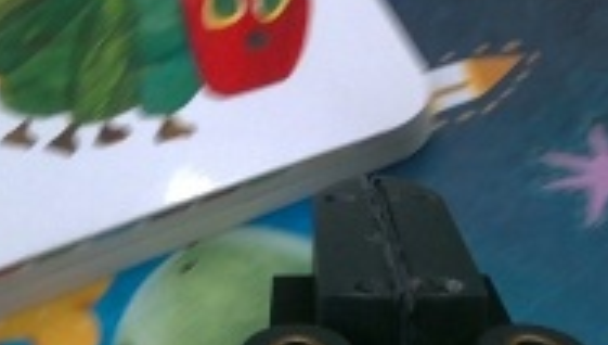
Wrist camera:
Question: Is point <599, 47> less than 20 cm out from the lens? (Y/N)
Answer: Y.

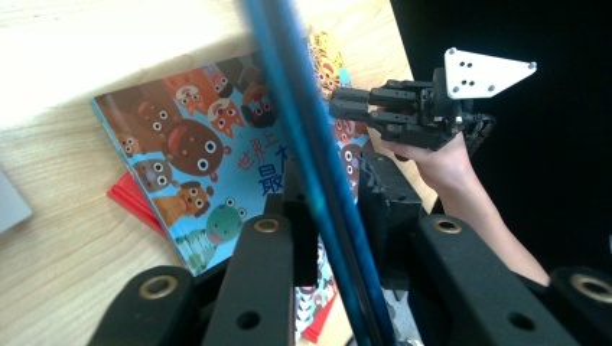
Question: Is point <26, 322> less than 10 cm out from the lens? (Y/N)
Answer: N.

